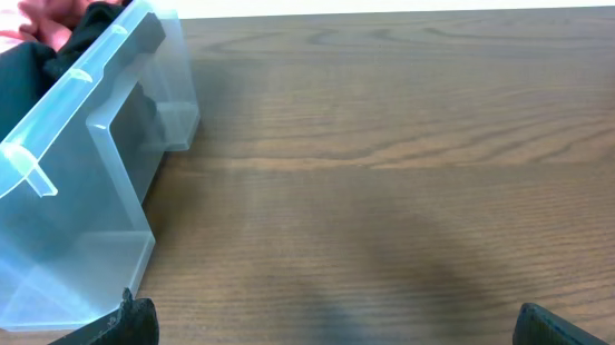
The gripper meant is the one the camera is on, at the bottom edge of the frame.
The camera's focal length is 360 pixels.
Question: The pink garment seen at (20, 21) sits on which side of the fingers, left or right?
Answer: left

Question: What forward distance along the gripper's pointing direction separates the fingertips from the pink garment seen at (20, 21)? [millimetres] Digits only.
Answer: 158

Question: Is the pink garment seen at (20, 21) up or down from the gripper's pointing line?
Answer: up

